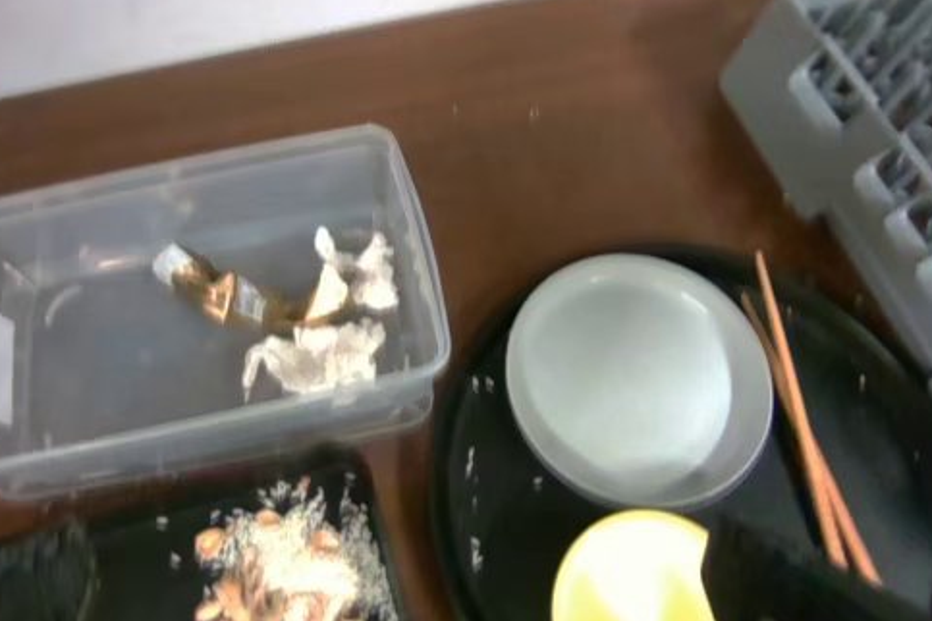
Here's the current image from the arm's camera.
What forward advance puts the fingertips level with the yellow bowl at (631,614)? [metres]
0.209
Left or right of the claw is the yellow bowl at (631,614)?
right
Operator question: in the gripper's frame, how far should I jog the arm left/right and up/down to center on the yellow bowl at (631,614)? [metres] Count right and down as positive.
[0.147, 0.272]
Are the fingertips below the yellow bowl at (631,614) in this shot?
no
